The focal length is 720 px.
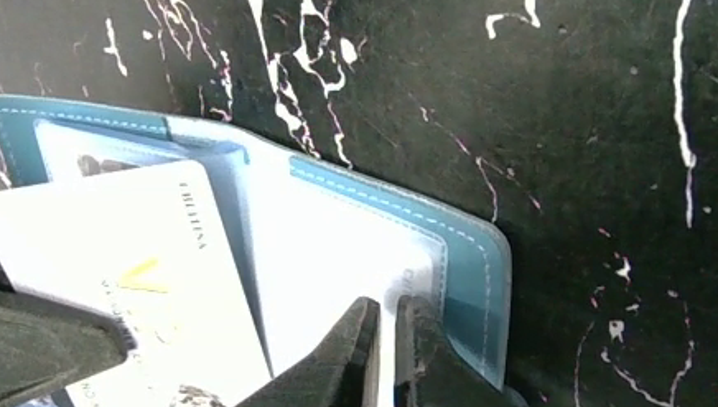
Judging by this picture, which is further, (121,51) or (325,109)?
(121,51)

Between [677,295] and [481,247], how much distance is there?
1.50 inches

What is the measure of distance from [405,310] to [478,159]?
0.031 metres

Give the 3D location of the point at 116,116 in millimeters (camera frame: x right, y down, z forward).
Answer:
(-68, -25, 210)

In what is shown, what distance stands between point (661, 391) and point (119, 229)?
0.417 feet

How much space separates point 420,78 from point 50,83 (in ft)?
0.527

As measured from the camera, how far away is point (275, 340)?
0.199 metres

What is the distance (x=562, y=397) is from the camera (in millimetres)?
142

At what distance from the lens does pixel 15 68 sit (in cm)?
25.9

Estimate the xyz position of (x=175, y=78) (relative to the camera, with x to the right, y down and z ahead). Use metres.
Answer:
(-0.047, -0.032, 0.190)

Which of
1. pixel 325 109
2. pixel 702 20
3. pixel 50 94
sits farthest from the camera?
pixel 50 94

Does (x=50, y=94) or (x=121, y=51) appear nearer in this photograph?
(x=121, y=51)

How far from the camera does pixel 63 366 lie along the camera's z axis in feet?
0.605

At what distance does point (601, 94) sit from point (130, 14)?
13.1 cm

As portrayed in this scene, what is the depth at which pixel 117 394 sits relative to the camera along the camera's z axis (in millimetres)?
196

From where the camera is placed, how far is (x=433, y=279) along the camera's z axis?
0.148 meters

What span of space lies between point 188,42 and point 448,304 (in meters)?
0.090

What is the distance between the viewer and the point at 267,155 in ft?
0.571

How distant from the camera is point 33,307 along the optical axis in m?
0.179

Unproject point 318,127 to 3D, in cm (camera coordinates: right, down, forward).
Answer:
(-0.8, -1.6, 15.8)

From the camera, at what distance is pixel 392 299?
0.159 m

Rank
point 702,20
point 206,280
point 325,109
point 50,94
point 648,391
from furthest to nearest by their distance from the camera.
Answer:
point 50,94
point 206,280
point 325,109
point 648,391
point 702,20

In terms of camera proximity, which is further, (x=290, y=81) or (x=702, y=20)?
(x=290, y=81)
